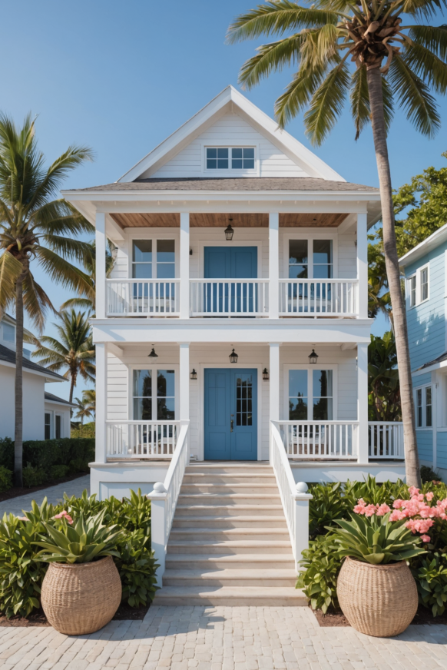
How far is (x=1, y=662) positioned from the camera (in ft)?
18.5

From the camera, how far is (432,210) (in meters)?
21.9

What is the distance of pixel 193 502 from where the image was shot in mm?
9924

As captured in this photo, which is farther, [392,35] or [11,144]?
[11,144]

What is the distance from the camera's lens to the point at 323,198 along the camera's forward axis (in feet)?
39.1

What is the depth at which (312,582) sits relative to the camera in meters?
7.07

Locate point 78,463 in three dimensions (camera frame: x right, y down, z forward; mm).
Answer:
(-6006, 5335, 22964)

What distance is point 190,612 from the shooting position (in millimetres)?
6977

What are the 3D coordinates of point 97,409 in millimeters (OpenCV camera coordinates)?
(-2658, 1575, 11647)

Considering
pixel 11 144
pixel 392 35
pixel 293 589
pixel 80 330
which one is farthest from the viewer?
pixel 80 330

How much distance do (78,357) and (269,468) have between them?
2726 centimetres

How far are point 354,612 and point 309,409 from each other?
24.2 feet

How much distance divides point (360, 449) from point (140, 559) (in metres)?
5.97

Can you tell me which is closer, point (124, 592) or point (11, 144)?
point (124, 592)

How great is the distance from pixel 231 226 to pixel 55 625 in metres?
9.82

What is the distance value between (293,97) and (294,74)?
56 centimetres

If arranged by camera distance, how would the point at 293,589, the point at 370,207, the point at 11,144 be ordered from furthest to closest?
the point at 11,144
the point at 370,207
the point at 293,589

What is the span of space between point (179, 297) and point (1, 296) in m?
5.53

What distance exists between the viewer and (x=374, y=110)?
10.4 meters

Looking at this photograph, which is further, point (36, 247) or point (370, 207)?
point (36, 247)

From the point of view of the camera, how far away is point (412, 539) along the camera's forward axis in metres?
6.65

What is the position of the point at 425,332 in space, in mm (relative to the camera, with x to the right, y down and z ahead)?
(5936, -80, 16273)

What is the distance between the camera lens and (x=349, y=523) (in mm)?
6874
